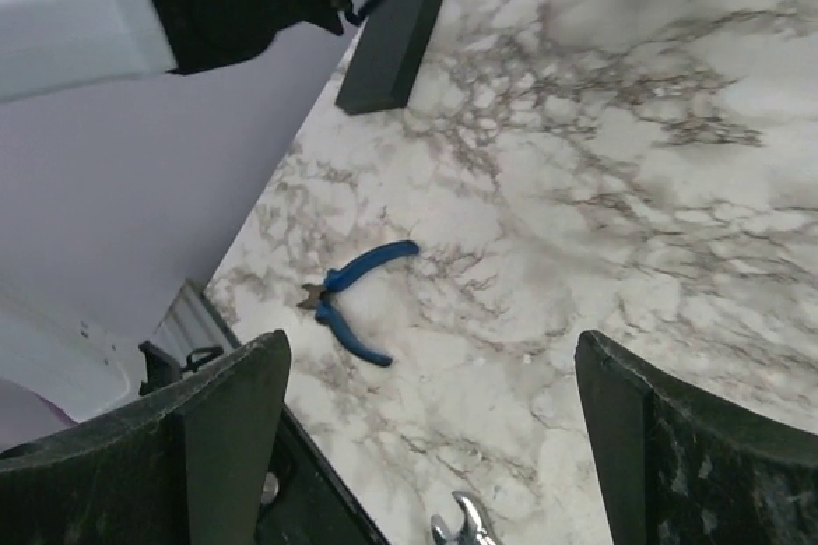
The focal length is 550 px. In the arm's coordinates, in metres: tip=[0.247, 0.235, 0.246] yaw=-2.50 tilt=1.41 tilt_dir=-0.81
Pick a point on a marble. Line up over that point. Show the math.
Marble: pixel (641, 155)
Going straight down, the gripper lands at: (681, 460)
Offset right in the image ≈ 0.017 m (as if seen from straight overhead; perspective puts the point's pixel left of the landing spot)
Offset up in the image ≈ 0.210 m
Image right, in the arm's axes = (cos(yaw), sin(yaw)) = (cos(-2.50), sin(-2.50)) = (-0.801, -0.598)
Image up, in the arm's axes = (-sin(yaw), cos(yaw)) = (0.598, -0.801)
Move = offset right × image right + offset up × image up = 0.017 × (-0.801, -0.598) + 0.210 × (0.598, -0.801) = (0.112, -0.178) m
New position = tip + move = (0.247, 0.235) + (0.112, -0.178) = (0.359, 0.057) m
Length of the move = √(0.112² + (-0.178)²) = 0.210 m
Lined up already (within 0.02 m)? 0.210 ≥ 0.02, so no
